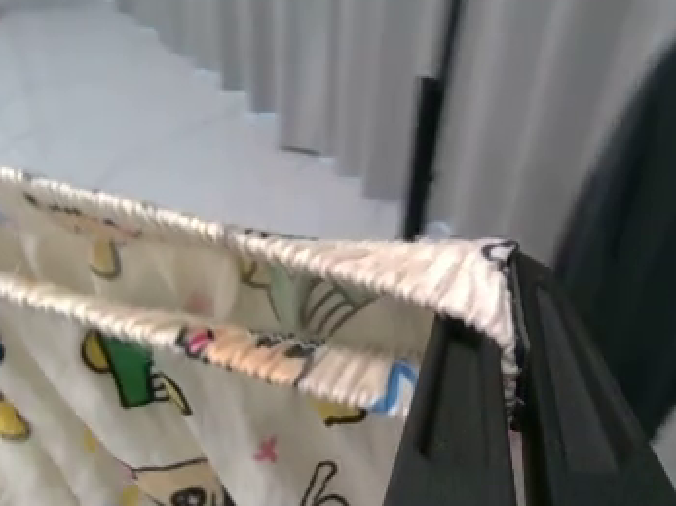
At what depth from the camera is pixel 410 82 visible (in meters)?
1.725

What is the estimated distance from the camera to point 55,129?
7.338 feet

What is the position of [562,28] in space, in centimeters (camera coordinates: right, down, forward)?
(48.1, -48.5, 132.0)

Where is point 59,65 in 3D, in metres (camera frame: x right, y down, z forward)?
(-1.028, -0.702, 2.616)

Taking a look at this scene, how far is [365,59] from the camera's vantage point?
1.827 meters

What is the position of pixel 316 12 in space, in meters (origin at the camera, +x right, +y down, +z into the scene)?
(-0.054, -0.713, 1.954)

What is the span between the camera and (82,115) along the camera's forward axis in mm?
2318

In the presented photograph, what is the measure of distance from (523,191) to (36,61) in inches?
78.68

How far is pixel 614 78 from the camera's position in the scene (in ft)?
4.163

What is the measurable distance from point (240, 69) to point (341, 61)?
671 millimetres

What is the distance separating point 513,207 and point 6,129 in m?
1.643

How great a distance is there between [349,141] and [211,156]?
18.18 inches

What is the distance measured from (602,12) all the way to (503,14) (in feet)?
0.830

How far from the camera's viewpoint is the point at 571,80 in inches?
53.05

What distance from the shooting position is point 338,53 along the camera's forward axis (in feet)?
6.322

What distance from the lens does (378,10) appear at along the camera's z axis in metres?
1.712

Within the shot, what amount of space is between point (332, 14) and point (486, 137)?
630mm

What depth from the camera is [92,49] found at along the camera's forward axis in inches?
108.19
